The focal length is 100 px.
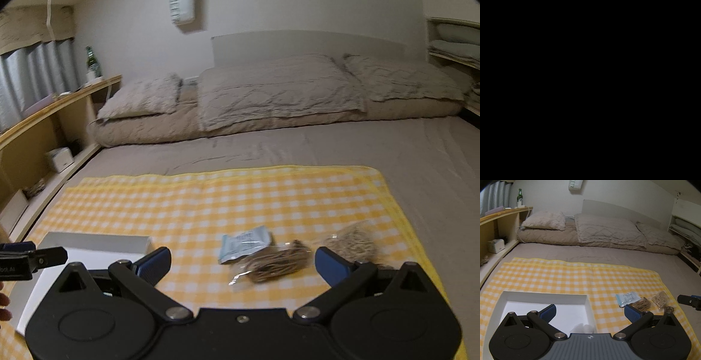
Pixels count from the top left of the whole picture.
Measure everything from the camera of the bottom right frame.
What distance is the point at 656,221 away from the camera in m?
1.096

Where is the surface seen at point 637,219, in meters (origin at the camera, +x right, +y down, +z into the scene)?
(0.617, -0.797, 1.077)

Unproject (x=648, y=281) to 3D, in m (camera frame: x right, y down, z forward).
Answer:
(0.344, 0.001, 0.550)

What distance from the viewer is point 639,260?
0.753 metres

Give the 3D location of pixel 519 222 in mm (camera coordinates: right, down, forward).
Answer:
(-598, -489, 610)

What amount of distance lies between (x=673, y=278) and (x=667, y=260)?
0.366 metres

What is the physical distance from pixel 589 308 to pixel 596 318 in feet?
0.152

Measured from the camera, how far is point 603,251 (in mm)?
779

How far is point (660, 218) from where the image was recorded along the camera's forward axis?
1057 millimetres

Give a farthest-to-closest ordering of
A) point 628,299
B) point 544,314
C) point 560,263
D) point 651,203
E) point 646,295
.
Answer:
1. point 651,203
2. point 560,263
3. point 646,295
4. point 628,299
5. point 544,314

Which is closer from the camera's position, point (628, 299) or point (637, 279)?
point (628, 299)

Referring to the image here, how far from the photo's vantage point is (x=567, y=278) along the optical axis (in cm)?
47.2

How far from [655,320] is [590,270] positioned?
1.589 feet

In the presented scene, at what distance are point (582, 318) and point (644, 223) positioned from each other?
4.677 ft

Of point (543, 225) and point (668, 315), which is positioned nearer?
point (668, 315)

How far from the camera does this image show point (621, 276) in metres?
0.540

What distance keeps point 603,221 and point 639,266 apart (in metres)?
0.549

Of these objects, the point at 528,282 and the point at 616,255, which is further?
the point at 616,255

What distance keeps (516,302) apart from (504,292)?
0.060 m

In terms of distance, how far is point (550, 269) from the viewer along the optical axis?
0.492m

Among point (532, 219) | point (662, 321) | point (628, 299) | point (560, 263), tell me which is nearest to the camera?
point (662, 321)

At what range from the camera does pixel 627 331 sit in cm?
6.5

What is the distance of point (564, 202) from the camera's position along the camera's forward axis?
84.5 centimetres
